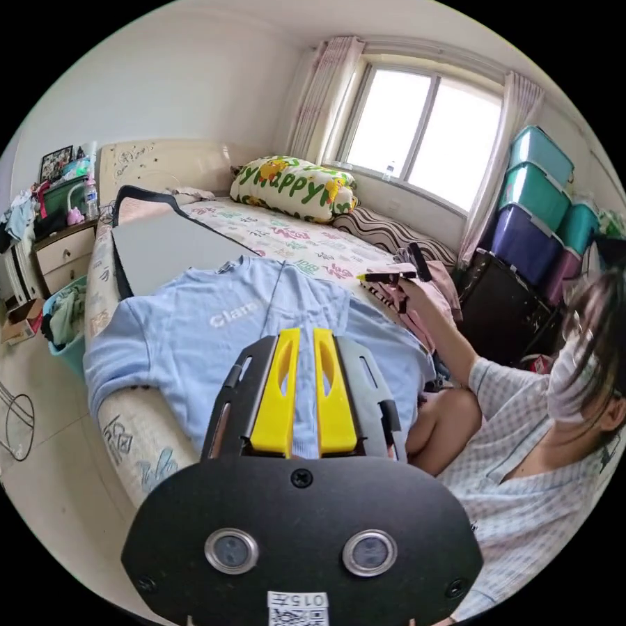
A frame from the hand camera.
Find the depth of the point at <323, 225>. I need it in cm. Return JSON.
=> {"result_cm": 159.9}
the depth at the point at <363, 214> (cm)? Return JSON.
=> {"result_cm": 157.3}
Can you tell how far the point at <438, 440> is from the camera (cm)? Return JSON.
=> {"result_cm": 41.7}
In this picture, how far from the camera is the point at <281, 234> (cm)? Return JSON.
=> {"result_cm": 104.7}
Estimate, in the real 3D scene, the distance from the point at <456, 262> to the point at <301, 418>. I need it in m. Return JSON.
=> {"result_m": 1.686}
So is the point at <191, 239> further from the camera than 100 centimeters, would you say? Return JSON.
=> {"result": false}
